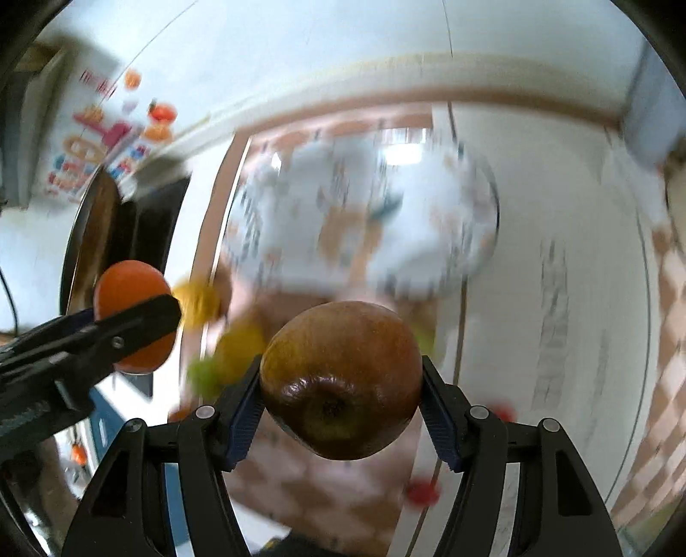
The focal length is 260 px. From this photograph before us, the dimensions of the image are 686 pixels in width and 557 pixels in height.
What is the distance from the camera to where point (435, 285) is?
19.6 cm

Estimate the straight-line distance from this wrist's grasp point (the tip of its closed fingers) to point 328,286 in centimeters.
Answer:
10.9

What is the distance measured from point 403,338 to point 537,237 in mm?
190

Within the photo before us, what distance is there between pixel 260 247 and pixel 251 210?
0.161 ft

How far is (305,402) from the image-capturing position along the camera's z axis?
7.5cm

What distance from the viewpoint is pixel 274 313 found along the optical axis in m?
0.259

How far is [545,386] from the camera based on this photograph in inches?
6.20

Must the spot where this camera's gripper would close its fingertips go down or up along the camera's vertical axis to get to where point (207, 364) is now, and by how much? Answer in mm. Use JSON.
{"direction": "down", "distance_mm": 37}

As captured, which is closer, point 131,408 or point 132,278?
point 132,278

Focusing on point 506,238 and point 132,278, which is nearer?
point 132,278

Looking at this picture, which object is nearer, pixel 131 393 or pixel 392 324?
pixel 392 324

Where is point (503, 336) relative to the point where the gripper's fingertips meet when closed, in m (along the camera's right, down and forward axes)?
(0.128, 0.000, 0.051)

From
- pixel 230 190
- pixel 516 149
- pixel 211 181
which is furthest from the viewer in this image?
pixel 211 181

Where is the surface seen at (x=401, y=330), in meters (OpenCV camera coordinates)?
(0.020, 0.013, 0.087)

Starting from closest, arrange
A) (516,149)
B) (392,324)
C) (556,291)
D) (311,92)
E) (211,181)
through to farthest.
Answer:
(392,324) < (556,291) < (516,149) < (311,92) < (211,181)

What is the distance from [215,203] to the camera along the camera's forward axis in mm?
333

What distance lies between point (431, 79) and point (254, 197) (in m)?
0.257

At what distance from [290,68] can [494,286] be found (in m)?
0.339

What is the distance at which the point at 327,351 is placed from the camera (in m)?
0.076

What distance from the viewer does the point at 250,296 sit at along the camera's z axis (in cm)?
27.4

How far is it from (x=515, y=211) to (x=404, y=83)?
20.2 centimetres

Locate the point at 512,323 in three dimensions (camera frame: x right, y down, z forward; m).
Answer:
(0.138, 0.026, 0.179)

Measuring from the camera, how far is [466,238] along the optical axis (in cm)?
19.7

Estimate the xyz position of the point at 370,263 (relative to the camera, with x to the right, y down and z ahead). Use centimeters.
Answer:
(2.5, -2.4, 22.4)

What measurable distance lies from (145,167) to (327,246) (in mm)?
527

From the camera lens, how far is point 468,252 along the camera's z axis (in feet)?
0.630

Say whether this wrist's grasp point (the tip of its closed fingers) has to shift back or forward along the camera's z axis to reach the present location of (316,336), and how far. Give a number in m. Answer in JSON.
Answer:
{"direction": "back", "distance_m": 0.049}
